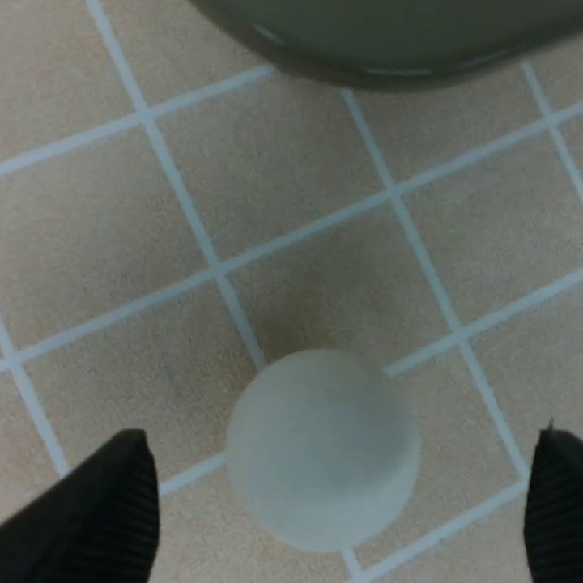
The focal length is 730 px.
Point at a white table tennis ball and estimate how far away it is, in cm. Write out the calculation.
Position in the image: (323, 444)
Edges: (234, 407), (410, 495)
Size in pixels = sqrt((410 - 234)^2 + (495 - 407)^2) = 197 px
Real size ≈ 4.0 cm
Distance = focal length * real size / size in pixels = 730 * 4.0 / 197 = 14.8 cm
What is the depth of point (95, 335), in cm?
16.6
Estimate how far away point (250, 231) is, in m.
0.18
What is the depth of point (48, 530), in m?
0.08
